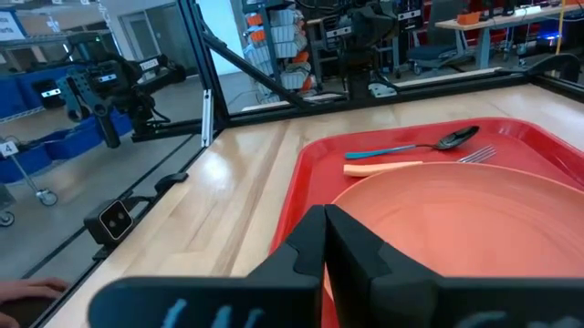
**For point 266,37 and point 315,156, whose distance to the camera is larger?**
Point 266,37

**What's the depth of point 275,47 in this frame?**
278.3 cm

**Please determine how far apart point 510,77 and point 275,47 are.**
241.7 cm

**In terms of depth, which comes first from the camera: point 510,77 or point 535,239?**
Point 535,239

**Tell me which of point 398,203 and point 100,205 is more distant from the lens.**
Point 100,205

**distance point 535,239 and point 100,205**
51.2 cm

